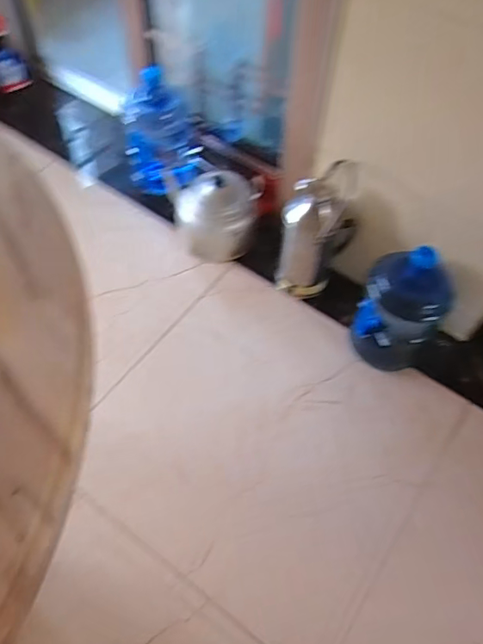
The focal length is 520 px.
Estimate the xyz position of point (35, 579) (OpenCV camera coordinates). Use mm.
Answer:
(-193, 242, 489)

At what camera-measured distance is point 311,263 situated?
4.698 ft

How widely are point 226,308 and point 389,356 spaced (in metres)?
0.486

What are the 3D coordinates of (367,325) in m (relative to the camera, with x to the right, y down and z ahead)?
(0.322, 0.008, 1.335)

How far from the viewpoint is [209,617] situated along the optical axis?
3.600ft

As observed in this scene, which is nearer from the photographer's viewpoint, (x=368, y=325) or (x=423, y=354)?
(x=368, y=325)

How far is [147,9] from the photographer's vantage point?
157.7 centimetres

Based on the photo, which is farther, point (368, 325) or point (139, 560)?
point (368, 325)

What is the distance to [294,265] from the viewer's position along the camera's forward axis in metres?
1.457

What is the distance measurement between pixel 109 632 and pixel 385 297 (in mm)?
962

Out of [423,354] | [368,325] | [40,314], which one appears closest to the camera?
[40,314]

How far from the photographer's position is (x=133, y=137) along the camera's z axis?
1.625 m

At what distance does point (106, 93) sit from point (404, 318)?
162.3 cm

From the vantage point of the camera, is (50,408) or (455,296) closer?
(50,408)

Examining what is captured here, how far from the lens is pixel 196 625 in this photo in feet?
3.575

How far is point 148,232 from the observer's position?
1.575 metres

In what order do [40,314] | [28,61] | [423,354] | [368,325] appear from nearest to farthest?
[40,314] < [368,325] < [423,354] < [28,61]

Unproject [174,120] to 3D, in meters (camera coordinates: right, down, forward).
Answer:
(-0.207, -0.621, 1.614)

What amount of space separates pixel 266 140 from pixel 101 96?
0.897 meters

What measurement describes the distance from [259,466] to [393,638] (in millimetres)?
464

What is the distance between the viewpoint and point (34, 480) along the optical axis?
0.534m

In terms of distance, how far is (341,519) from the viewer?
1232 mm

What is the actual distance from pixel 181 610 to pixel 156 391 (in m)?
0.520
